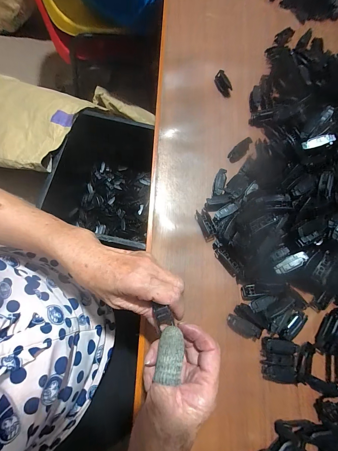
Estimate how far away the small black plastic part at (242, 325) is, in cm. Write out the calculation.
Edge pixels: (226, 318), (260, 337)
Actual size ≈ 5.6 cm
Size in pixels = √((260 − 226)² + (337 − 318)²) = 39 px
Focal length ≈ 220 px
Depth = focal length × actual size / size in pixels = 220 × 5.6 / 39 = 31.6 cm
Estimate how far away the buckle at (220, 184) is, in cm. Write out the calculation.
Edge pixels: (222, 168), (216, 195)
Actual size ≈ 4.9 cm
Size in pixels = √((222 − 216)² + (195 − 168)²) = 28 px
Depth = focal length × actual size / size in pixels = 220 × 4.9 / 28 = 38.5 cm
